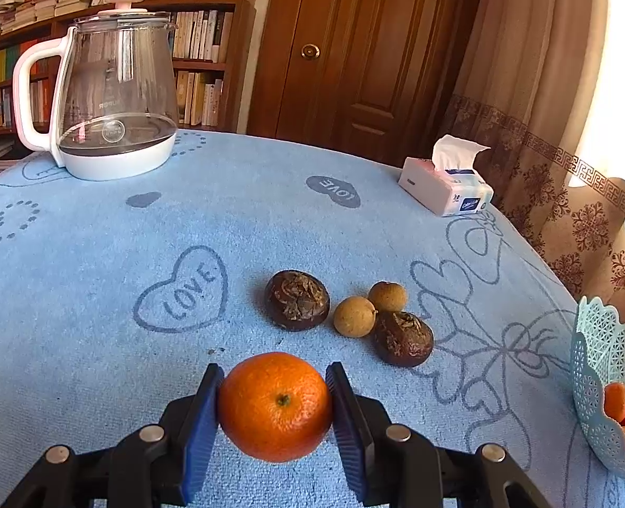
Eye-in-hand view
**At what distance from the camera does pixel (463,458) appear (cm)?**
7

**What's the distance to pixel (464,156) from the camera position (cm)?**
44

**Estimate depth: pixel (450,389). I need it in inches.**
7

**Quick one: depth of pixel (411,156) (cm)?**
137

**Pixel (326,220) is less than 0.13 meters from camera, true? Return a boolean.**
false

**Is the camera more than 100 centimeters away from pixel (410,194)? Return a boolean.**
false

